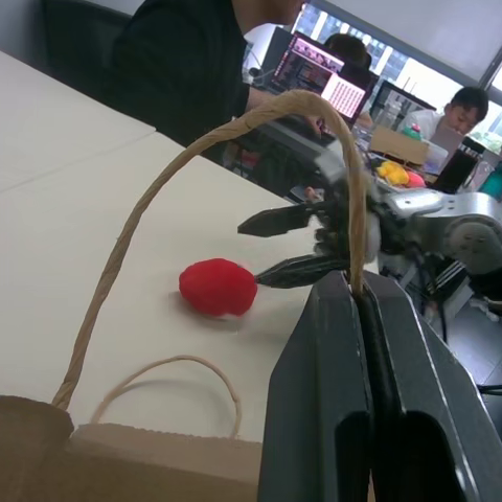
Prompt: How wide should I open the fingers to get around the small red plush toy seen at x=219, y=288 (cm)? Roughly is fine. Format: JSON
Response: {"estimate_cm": 7}

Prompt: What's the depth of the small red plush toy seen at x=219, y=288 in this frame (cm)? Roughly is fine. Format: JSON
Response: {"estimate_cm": 36}

